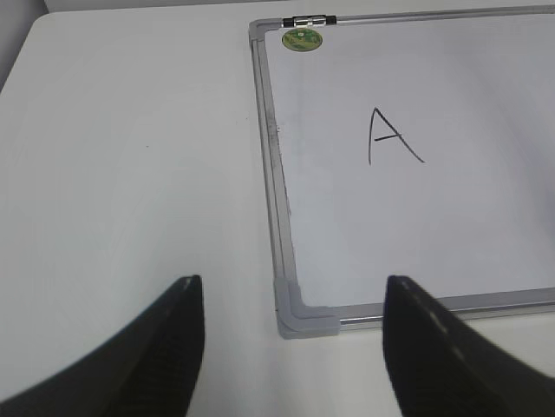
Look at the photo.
Is the spot at pixel <339, 229> nearer the camera than the spot at pixel <488, 125>, or is it the reverse?
=> spot at pixel <339, 229>
which is nearer, the spot at pixel <61, 287> or the spot at pixel <102, 200>
=> spot at pixel <61, 287>
Where along the depth axis is the spot at pixel <101, 181>, counting from the camera (centimetres)?
=> 44.1
